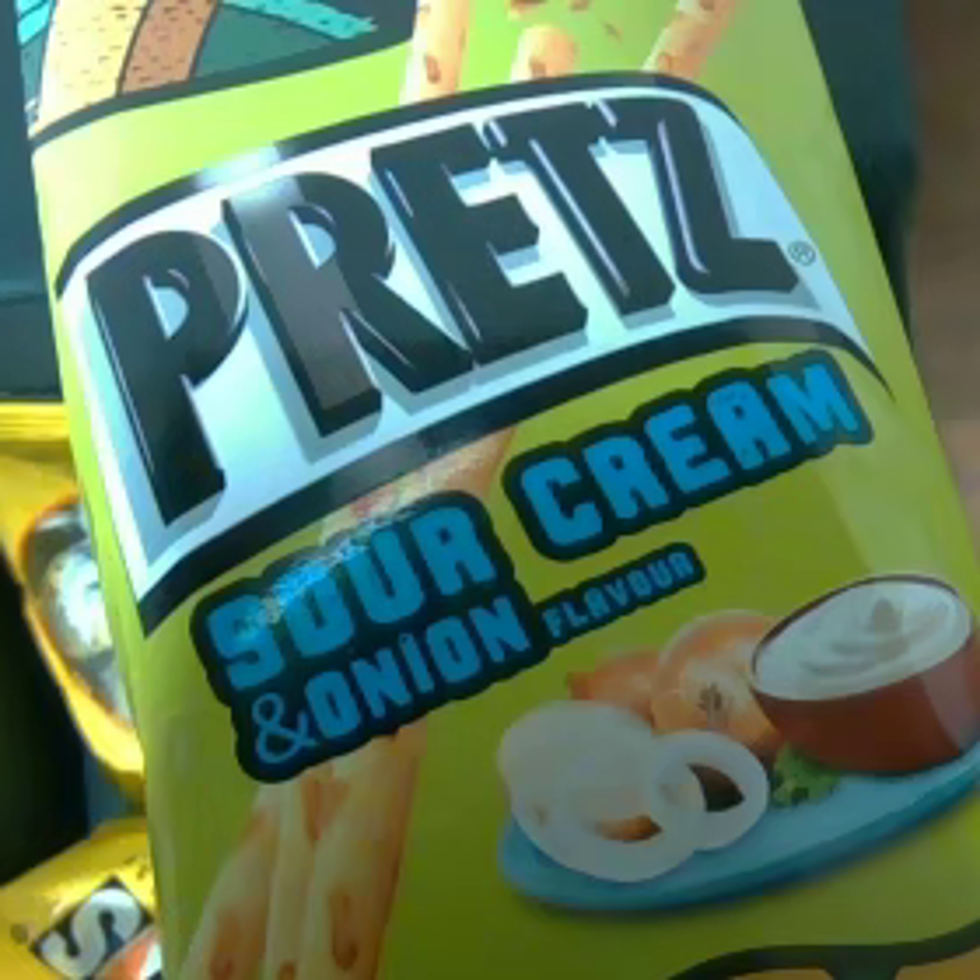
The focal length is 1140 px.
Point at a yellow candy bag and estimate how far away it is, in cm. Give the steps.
Location: (15, 439)
Edges: (11, 405), (88, 742)
Size in the image = √((88 − 11)² + (742 − 405)²) = 346 px
Actual size ≈ 7.3 cm
Distance = focal length × actual size ÷ size in the image = 1140 × 7.3 ÷ 346 = 24.1 cm
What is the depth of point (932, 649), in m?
0.081
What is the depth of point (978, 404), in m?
0.247
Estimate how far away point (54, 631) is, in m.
0.231
